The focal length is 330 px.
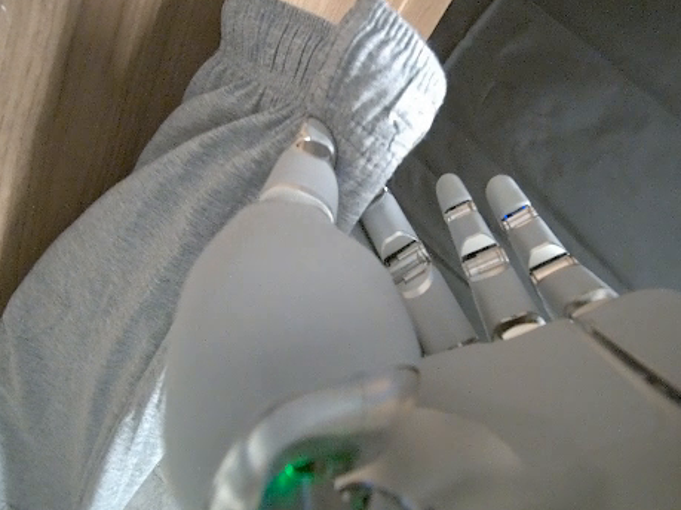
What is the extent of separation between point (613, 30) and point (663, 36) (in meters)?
0.069

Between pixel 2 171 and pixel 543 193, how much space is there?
0.682 meters

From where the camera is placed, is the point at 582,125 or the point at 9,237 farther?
the point at 582,125

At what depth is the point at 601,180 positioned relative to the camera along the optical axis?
0.541 meters

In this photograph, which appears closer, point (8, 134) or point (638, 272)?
point (8, 134)

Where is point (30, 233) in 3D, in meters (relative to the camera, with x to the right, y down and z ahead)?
(-0.233, -0.014, 0.267)

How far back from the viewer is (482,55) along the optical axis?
591 mm

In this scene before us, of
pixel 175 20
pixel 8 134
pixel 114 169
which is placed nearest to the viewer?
pixel 8 134

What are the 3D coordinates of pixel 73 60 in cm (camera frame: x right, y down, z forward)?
(-16.3, -10.9, 21.9)

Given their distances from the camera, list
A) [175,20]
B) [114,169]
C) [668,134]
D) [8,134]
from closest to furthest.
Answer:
[8,134] → [175,20] → [114,169] → [668,134]

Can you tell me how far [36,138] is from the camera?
0.755 ft

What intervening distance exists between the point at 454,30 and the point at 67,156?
2.043ft

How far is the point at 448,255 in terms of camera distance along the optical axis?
64.9 cm

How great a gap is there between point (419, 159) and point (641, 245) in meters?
0.412

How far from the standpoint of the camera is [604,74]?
0.522 metres

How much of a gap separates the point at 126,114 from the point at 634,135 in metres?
0.698

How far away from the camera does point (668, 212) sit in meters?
0.511

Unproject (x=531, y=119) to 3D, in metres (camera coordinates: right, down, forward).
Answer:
(0.341, -0.221, 0.570)

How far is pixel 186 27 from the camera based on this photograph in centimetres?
26.0

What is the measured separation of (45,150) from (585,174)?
2.297 feet

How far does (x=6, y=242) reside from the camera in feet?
0.844

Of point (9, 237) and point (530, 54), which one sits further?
point (530, 54)

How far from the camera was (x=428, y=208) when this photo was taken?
2.149 ft
